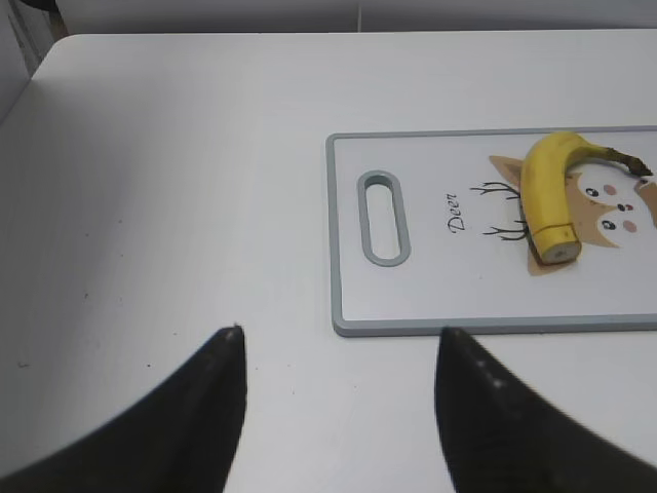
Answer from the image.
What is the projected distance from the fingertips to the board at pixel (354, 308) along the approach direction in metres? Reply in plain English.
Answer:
About 0.241 metres, forward only.
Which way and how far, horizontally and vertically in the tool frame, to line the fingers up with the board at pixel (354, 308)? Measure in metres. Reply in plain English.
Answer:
To center the board at pixel (354, 308) on the tool axis, the gripper moves 0.014 metres to the right and 0.120 metres down.
